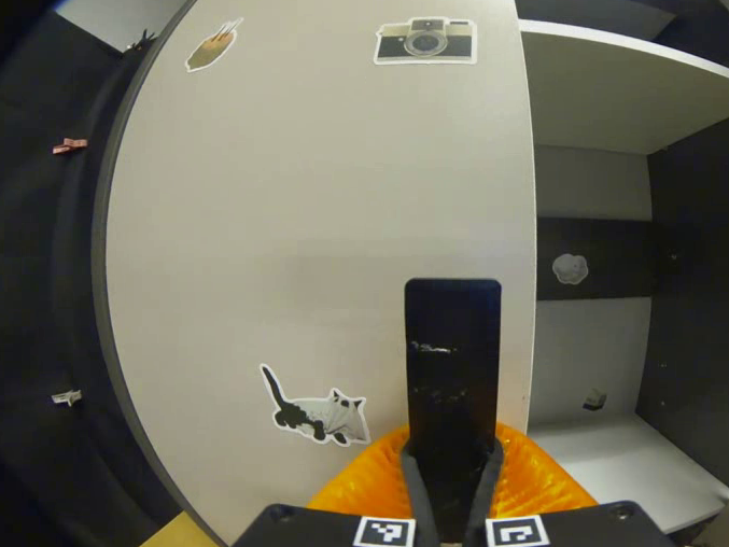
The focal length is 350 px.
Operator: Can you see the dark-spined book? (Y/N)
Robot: N.
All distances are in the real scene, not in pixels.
Operator: what is distance between pixel (198,264) and pixel (404,163)
Robot: 11.7 cm.
